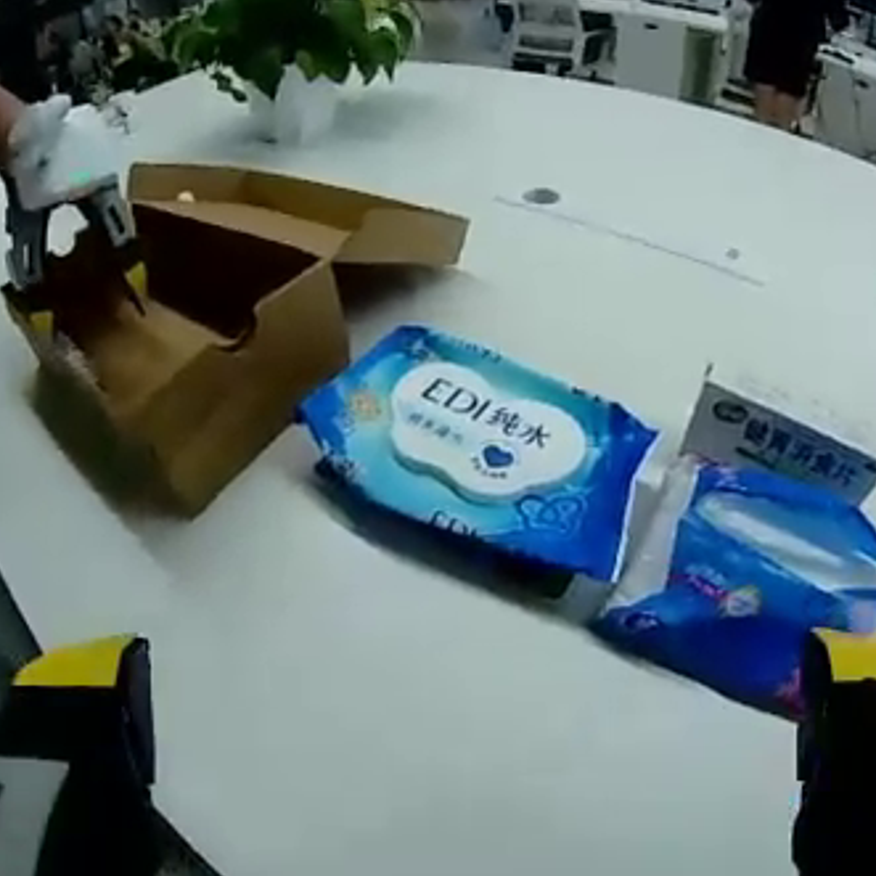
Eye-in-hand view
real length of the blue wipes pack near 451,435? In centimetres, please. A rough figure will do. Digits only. 18
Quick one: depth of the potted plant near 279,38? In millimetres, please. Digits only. 617
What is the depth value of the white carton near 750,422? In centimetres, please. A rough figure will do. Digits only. 27
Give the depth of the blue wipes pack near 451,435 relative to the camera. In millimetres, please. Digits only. 290
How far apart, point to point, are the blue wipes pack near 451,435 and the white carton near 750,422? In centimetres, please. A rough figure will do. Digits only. 16
